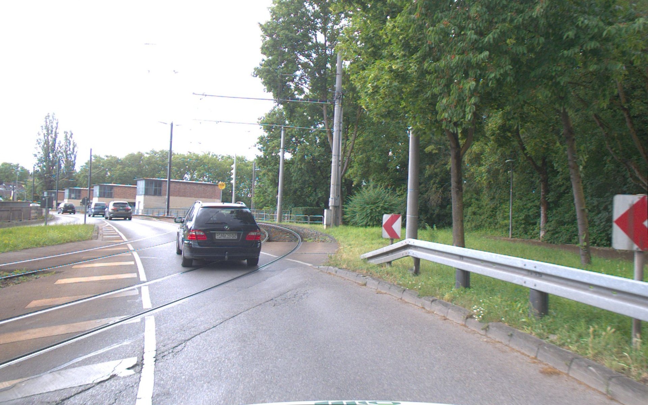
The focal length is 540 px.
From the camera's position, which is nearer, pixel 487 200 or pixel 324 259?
pixel 324 259

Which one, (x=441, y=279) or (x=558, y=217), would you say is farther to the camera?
(x=558, y=217)

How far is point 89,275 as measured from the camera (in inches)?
431

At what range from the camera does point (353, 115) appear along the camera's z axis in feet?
119

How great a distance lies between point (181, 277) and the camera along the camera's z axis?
10987 millimetres

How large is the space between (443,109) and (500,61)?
4.76ft

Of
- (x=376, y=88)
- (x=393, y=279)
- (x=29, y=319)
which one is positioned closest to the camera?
(x=29, y=319)

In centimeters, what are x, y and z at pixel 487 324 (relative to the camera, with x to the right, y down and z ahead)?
(183, 138, 629)

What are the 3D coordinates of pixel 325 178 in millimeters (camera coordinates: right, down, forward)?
(-421, -1965, 53985)

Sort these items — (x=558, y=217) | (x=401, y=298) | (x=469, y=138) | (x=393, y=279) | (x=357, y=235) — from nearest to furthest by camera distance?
(x=401, y=298)
(x=393, y=279)
(x=469, y=138)
(x=357, y=235)
(x=558, y=217)

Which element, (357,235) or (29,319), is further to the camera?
(357,235)

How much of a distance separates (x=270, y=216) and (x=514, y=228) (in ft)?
76.0

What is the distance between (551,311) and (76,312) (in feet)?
20.0

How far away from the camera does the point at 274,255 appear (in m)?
15.5

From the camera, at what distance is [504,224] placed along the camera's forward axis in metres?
32.3

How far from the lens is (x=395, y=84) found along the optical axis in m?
10.9

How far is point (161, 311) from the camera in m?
7.53

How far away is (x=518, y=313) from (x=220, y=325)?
357 centimetres

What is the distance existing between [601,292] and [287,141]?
45784mm

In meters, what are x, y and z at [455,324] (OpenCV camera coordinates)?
(1.57, 1.48, 6.76)

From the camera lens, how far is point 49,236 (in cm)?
1822

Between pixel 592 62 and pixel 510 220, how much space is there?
67.5ft

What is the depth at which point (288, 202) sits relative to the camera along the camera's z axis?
2061 inches
